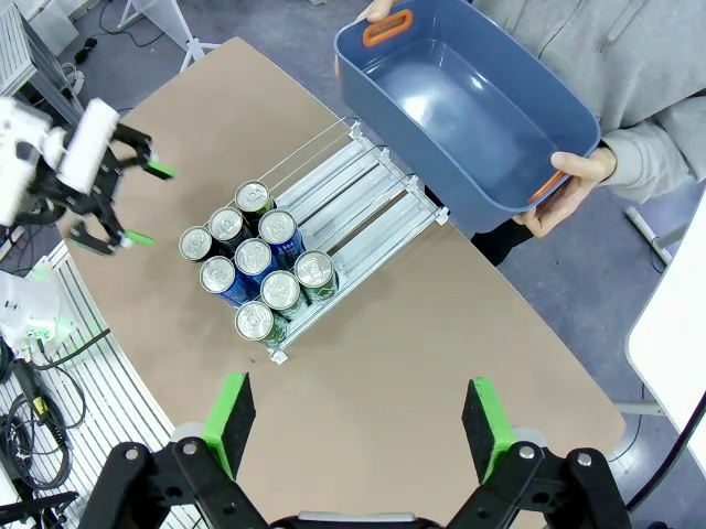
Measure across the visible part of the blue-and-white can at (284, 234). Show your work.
Physical size ≈ 4.5 cm
Edge pixels: (270, 246), (296, 225)
Size in the image = √((296 - 270)² + (246 - 225)²) = 33 px
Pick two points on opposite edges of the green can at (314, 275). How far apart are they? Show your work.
Physical size ≈ 4.6 cm
Edge pixels: (300, 283), (332, 267)
Size in the image = √((332 - 300)² + (283 - 267)²) = 36 px
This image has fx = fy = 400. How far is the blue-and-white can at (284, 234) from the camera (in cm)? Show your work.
Distance = focal length · physical size / size in the image = 400 · 4.5 / 33 = 54.5 cm
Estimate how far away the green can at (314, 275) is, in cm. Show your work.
Distance = focal length · physical size / size in the image = 400 · 4.6 / 36 = 51.1 cm
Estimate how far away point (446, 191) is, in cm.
41.8
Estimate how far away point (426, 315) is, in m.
0.642
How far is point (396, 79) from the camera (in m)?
0.497
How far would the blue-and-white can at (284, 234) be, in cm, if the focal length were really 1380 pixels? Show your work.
Distance = focal length · physical size / size in the image = 1380 · 4.5 / 33 = 188.2 cm
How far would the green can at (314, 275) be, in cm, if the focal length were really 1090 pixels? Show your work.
Distance = focal length · physical size / size in the image = 1090 · 4.6 / 36 = 139.3 cm
